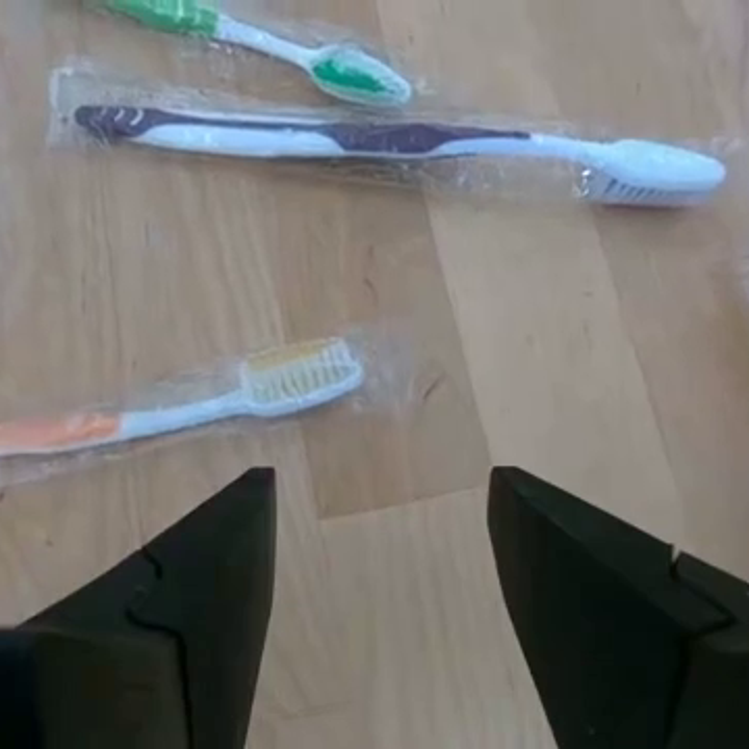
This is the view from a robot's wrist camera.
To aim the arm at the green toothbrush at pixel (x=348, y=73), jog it two millimetres left and seventy millimetres up.
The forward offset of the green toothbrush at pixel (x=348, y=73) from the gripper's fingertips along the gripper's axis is one hundred sixteen millimetres.
